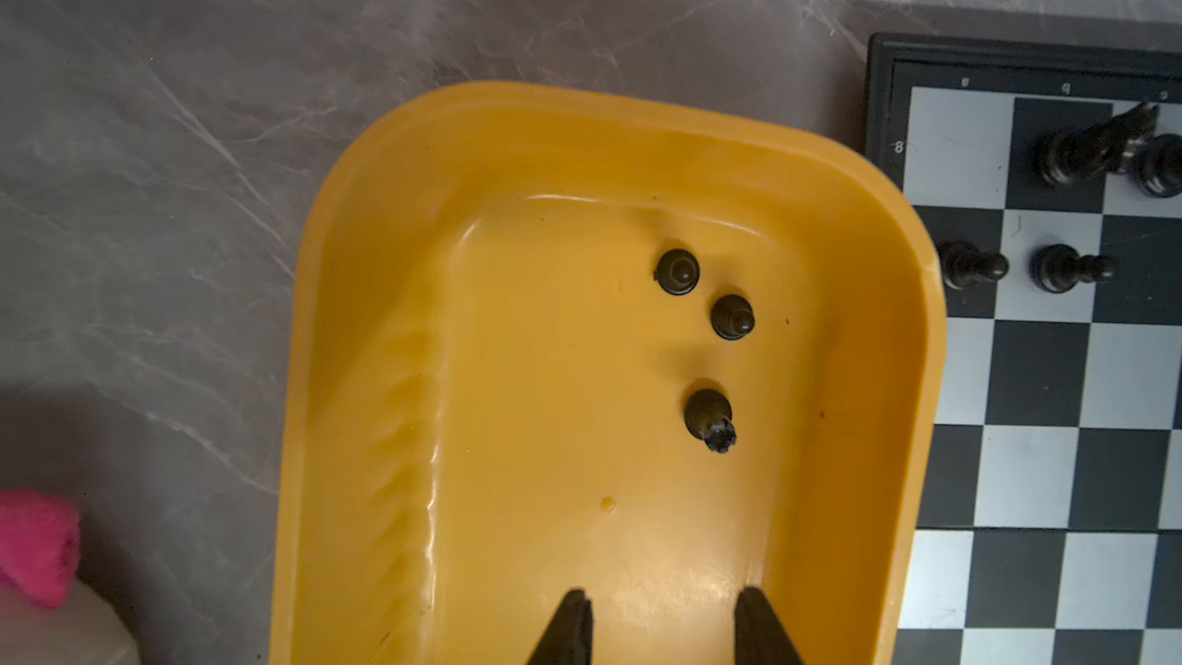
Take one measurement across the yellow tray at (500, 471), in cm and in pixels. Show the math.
Actual span ≈ 16.2 cm
Opposite edges: (285, 433), (922, 474)
Apparent span = sqrt((922 - 285)^2 + (474 - 433)^2) = 638 px
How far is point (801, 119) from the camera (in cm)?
19.2
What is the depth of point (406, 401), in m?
0.18
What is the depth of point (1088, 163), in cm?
16.3
